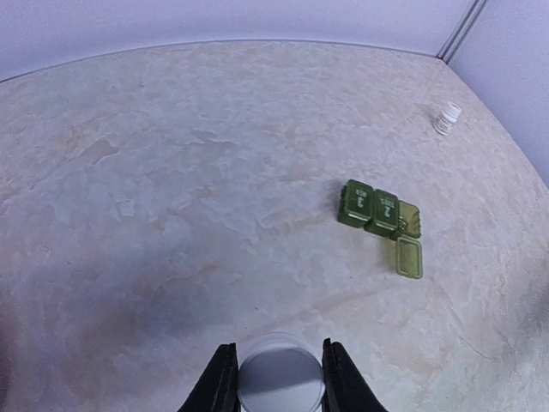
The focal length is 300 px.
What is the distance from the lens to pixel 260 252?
25.4cm

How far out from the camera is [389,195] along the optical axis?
29.2 centimetres

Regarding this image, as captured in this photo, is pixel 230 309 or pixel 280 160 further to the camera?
pixel 280 160

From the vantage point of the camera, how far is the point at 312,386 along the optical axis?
3.27 inches

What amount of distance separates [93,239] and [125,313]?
0.070 m

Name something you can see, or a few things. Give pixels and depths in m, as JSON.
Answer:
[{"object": "small white pill bottle", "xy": [280, 378], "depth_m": 0.085}]

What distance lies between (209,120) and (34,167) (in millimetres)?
199

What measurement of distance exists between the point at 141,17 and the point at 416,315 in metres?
0.519

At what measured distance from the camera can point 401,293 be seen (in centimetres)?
26.3

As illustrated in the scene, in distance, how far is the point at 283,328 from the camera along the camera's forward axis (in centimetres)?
22.4

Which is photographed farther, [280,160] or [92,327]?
[280,160]

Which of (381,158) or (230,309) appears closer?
(230,309)

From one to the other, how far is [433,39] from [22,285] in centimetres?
90.8

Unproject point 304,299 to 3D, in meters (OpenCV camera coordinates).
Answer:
(0.023, 0.077, 0.241)

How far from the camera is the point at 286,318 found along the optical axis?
22.9 cm

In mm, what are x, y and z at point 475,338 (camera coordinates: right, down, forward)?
(213, 141, 253)

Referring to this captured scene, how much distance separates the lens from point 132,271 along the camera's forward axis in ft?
0.716

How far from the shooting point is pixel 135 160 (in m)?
0.273
